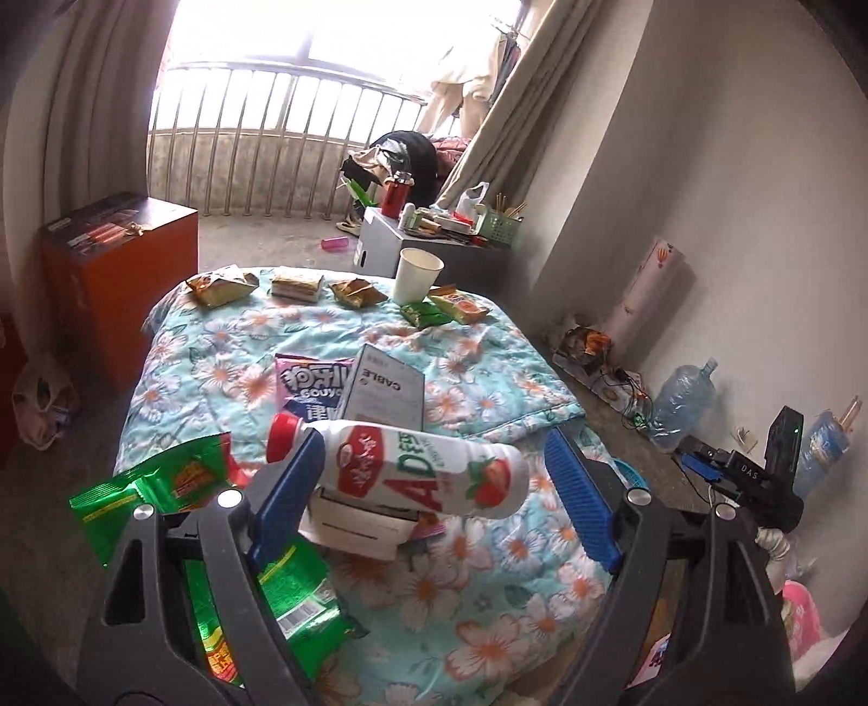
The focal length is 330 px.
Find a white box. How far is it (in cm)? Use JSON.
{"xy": [356, 530], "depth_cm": 23.0}
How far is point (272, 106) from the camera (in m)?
1.50
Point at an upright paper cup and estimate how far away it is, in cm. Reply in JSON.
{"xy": [415, 275], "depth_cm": 51.0}
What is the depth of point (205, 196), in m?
1.66
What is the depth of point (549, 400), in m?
0.46
